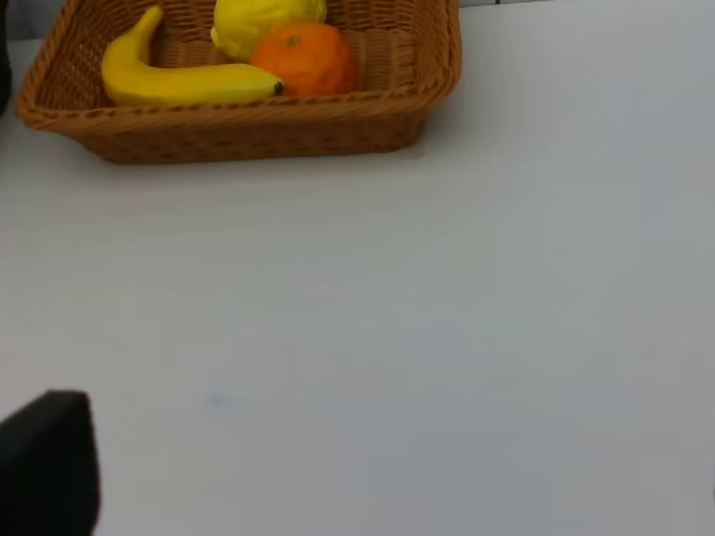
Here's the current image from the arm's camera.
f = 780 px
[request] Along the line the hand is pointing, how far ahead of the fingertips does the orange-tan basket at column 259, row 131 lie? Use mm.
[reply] Approximately 415mm
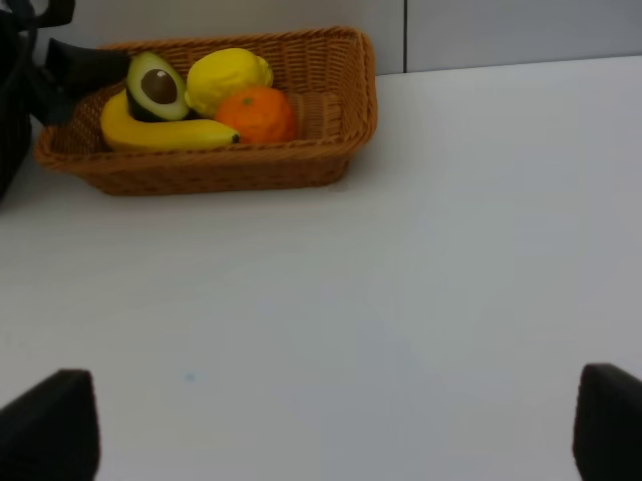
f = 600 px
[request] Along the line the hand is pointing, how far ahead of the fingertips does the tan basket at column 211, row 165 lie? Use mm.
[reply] Approximately 392mm
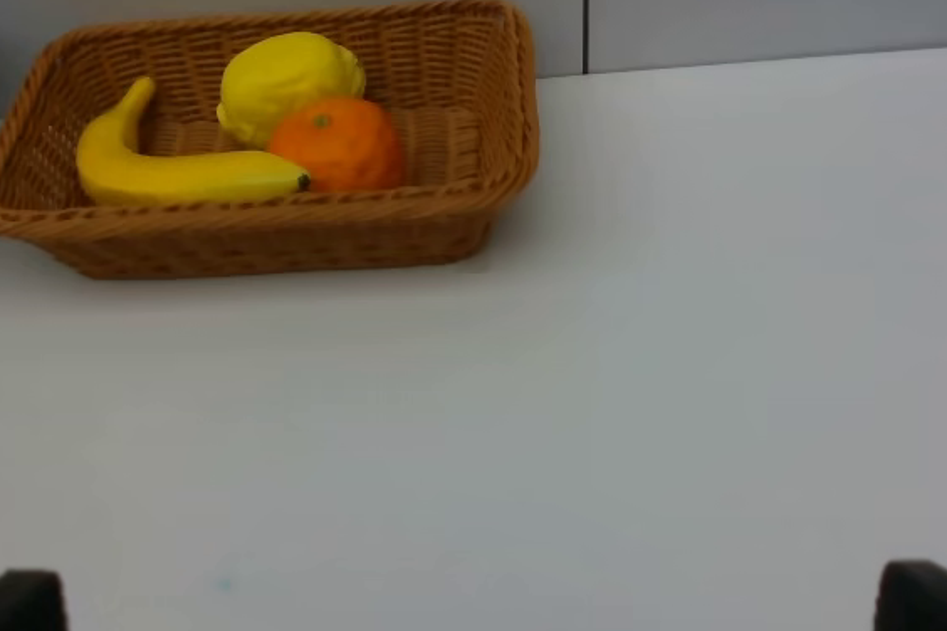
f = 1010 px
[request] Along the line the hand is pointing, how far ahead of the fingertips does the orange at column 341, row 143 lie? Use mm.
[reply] Approximately 435mm
